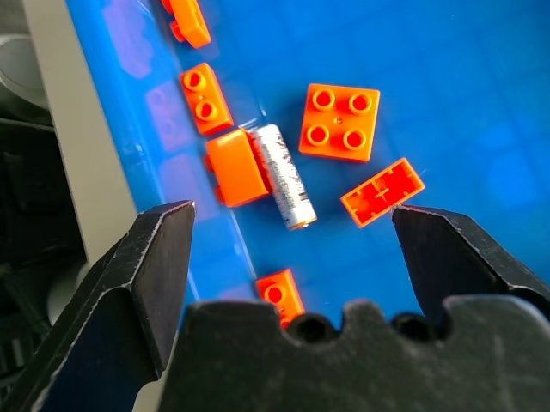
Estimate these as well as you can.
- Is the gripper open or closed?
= It's open.
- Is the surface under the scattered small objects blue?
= Yes, it's blue.
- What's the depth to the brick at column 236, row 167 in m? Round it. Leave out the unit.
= 0.15
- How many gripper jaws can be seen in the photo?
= Two gripper jaws can be seen.
